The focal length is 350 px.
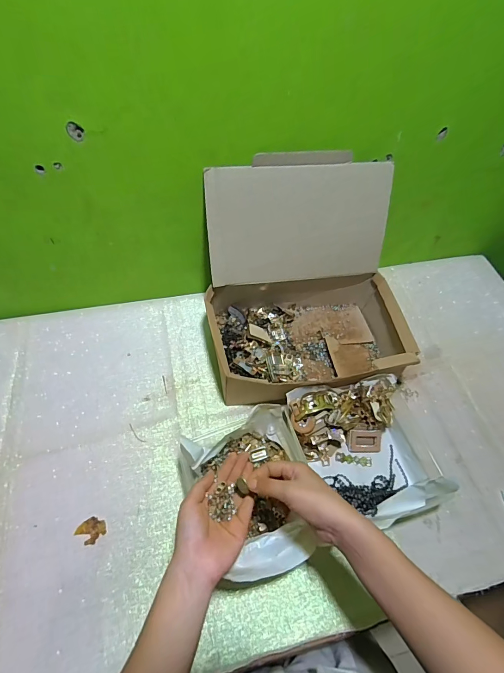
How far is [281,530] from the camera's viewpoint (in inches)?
17.66

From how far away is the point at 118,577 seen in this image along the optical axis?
18.31 inches

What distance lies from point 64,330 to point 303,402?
47.2 cm

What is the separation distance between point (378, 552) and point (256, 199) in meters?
0.500

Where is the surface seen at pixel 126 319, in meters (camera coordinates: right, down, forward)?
(-0.250, -0.035, 0.698)

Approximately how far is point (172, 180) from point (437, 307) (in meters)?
0.589

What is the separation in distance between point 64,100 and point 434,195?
2.108 ft

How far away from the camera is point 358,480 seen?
553mm

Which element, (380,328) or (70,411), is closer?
(70,411)

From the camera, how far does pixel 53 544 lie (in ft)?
1.578

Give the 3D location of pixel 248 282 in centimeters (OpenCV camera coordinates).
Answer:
(-0.6, -9.8, 62.8)

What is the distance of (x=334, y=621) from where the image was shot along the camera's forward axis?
450mm

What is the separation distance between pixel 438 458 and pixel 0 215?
0.789 meters

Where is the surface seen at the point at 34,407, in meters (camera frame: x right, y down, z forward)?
(-0.366, 0.119, 0.586)

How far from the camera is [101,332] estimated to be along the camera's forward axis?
676 mm

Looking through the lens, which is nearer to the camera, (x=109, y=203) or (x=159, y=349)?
(x=109, y=203)

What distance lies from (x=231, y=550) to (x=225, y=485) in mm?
70

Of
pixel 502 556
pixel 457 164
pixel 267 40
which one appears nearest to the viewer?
pixel 267 40

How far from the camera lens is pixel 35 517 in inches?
19.65

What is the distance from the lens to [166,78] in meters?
0.445

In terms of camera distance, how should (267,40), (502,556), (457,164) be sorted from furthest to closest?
(457,164) > (502,556) > (267,40)

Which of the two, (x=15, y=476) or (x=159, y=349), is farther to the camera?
(x=159, y=349)

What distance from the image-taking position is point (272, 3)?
0.402 metres
